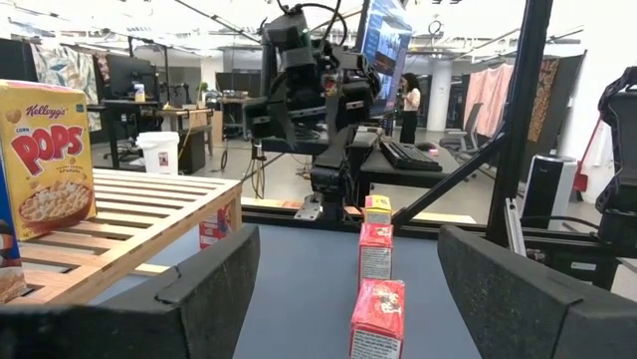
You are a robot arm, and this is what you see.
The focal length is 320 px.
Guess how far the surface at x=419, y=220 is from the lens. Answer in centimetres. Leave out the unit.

77

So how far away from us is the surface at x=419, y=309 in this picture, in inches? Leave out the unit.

19

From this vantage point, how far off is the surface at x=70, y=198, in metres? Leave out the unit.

0.30

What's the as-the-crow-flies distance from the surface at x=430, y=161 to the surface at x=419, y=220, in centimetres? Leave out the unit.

42

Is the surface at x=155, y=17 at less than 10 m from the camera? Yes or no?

Yes

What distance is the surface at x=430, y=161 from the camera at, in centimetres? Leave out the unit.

113

